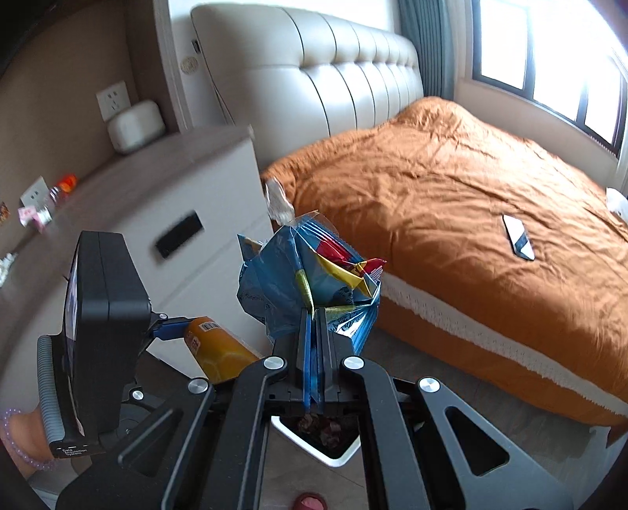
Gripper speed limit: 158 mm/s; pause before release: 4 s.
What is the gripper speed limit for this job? 158 mm/s
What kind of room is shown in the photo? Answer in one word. Bedroom
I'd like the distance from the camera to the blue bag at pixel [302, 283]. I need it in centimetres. 12.7 cm
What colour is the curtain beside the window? Blue-grey
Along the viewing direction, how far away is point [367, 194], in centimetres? 61.4 cm
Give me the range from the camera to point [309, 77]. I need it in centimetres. 61.7 cm
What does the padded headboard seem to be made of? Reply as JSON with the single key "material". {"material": "leather"}
